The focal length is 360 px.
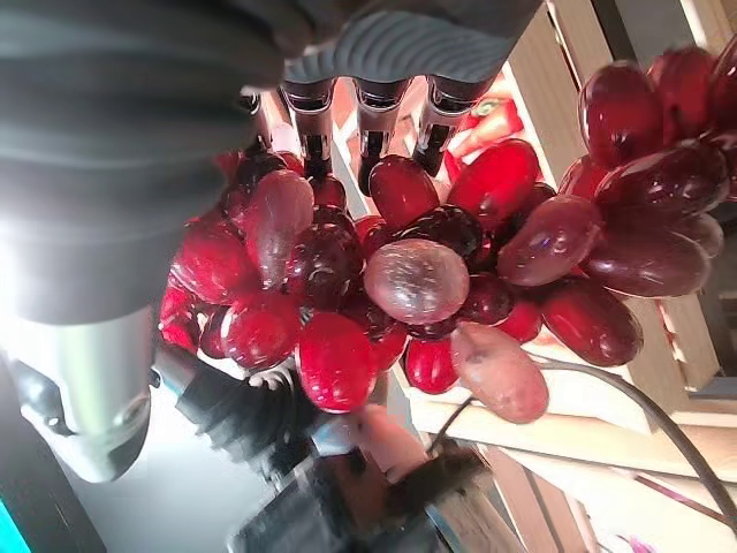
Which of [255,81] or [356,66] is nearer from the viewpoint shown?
[255,81]

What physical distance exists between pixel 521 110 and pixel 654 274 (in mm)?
275

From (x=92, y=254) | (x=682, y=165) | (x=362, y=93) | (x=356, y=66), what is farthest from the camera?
(x=362, y=93)

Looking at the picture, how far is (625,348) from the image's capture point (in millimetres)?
109

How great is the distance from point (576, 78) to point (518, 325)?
1.117ft

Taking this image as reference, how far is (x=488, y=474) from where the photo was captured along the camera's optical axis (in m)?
0.156

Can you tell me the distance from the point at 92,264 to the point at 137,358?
21mm

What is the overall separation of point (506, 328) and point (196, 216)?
0.304ft

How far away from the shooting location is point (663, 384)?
0.365 m

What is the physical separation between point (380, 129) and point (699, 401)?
1.576 feet

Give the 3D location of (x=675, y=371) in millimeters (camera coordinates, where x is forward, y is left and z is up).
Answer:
(372, -328, -76)

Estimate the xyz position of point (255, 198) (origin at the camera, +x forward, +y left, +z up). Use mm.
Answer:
(106, 28, 28)

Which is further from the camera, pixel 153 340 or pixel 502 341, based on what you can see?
pixel 502 341

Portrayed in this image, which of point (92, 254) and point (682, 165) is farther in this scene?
point (682, 165)

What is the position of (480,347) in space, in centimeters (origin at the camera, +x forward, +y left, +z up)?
(11.0, -3.9, -1.5)

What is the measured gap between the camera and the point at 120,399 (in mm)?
65

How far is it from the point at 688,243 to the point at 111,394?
139mm

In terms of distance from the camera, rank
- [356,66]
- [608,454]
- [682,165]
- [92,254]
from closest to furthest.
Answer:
[92,254], [356,66], [682,165], [608,454]

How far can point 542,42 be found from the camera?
322mm

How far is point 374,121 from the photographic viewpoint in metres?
0.116

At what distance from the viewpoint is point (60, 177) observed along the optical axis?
1.71 inches

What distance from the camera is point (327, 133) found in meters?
0.122

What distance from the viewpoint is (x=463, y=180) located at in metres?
0.122
